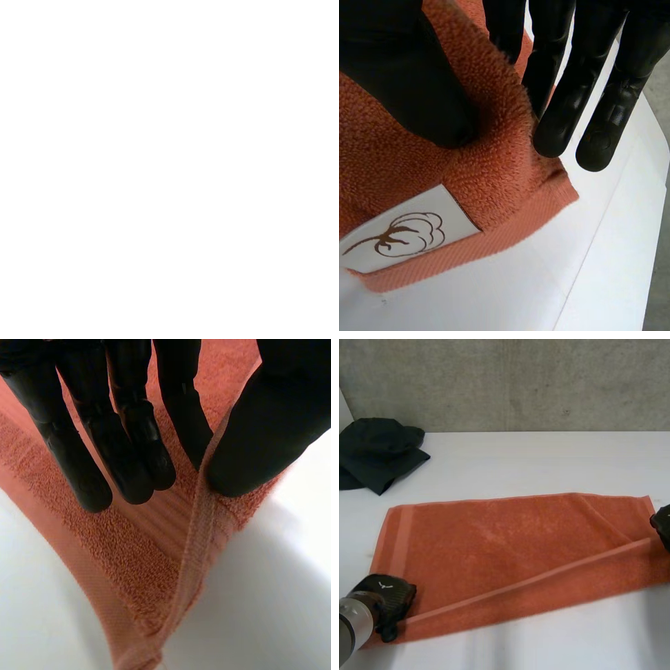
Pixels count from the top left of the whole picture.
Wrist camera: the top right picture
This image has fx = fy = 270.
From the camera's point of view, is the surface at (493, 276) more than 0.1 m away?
Yes.
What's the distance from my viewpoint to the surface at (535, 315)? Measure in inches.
8.2 in.
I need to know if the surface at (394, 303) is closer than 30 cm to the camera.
Yes.
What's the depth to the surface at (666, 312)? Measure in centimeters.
91.0 cm.
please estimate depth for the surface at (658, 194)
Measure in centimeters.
47.3 cm.
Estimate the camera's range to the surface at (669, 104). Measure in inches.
23.7 in.
